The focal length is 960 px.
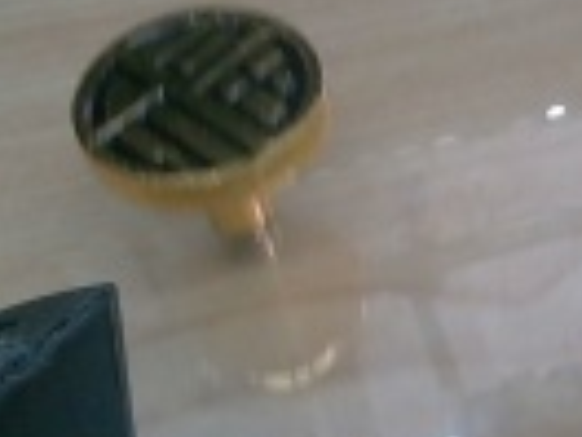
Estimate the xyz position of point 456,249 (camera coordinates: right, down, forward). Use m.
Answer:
(0.026, 0.005, 0.151)

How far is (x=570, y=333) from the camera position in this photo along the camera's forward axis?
0.137 m

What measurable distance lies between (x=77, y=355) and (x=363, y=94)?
0.105 metres

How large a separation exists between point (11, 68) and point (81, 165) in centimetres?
3.1

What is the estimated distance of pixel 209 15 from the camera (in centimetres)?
14.2

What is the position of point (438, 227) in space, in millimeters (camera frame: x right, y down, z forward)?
(24, 1, 154)

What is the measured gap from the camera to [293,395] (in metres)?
0.140

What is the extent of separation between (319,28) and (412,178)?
1.66 inches

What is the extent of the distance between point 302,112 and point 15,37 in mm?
91

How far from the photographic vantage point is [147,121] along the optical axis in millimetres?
131

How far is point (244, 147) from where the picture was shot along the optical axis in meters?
0.126

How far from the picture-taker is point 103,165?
0.419 feet

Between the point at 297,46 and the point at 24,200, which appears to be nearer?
the point at 297,46

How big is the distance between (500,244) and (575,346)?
22 millimetres

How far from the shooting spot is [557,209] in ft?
0.498

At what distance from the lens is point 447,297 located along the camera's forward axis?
0.145 metres

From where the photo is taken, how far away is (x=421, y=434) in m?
0.132

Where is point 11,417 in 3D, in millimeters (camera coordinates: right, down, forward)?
(-19, 14, 72)

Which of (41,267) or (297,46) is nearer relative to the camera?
(297,46)
